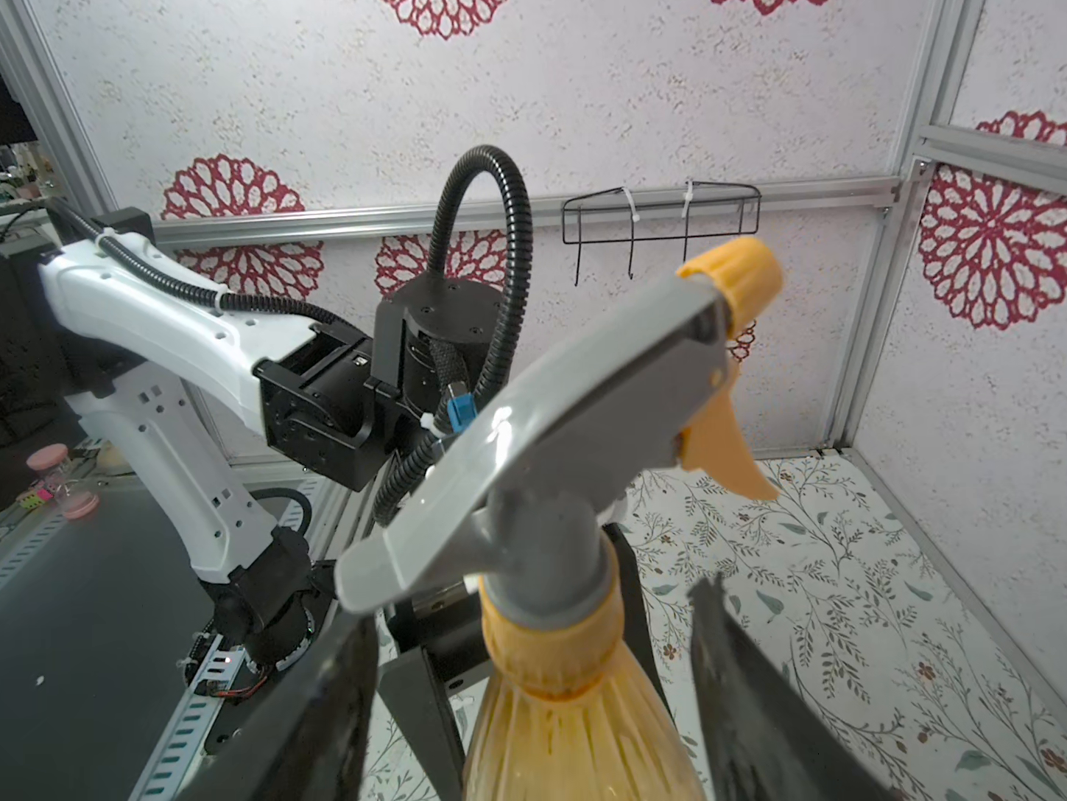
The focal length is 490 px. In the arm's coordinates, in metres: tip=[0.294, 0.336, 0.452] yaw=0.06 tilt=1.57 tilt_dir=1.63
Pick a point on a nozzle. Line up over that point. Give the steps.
Nozzle: at (585, 407)
Spot straight below the gripper: (538, 631)
Error right in the picture ≈ 0.010 m
Error up in the picture ≈ 0.009 m
Picture right, in the arm's axes = (cos(yaw), sin(yaw)) = (cos(0.06), sin(0.06)) = (0.998, 0.060)
Picture up, in the arm's axes = (-sin(yaw), cos(yaw)) = (-0.060, 0.998)
Move = error right × picture right + error up × picture up = 0.010 × (0.998, 0.060) + 0.009 × (-0.060, 0.998) = (0.009, 0.010) m
Target = tip + move = (0.294, 0.336) + (0.009, 0.010) = (0.303, 0.346) m
Length of the move = √(0.009² + 0.010²) = 0.013 m
Lined up already (within 0.02 m)? 0.013 < 0.02, so yes
